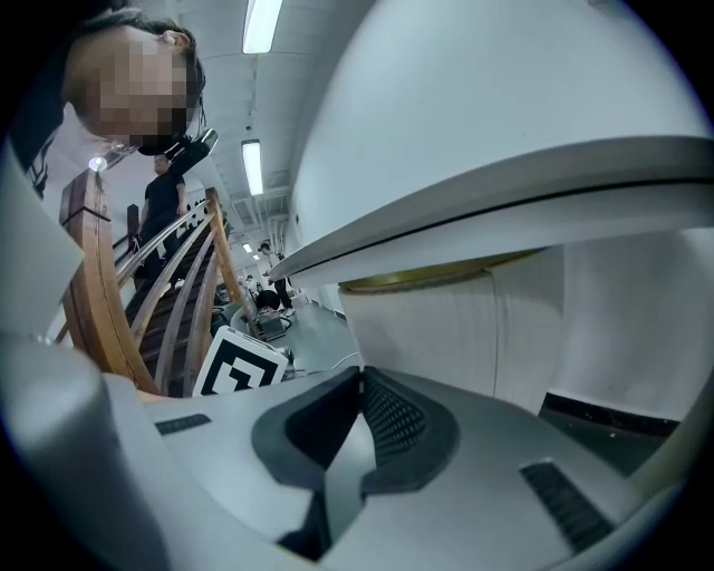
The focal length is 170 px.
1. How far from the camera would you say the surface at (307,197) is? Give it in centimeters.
218.2 centimeters
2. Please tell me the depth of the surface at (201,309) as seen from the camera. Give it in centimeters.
110.2 centimeters
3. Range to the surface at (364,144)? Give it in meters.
0.876 meters
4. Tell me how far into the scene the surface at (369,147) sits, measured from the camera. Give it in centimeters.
85.2 centimeters
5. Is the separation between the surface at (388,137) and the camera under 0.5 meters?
No
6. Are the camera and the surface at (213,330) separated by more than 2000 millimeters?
No
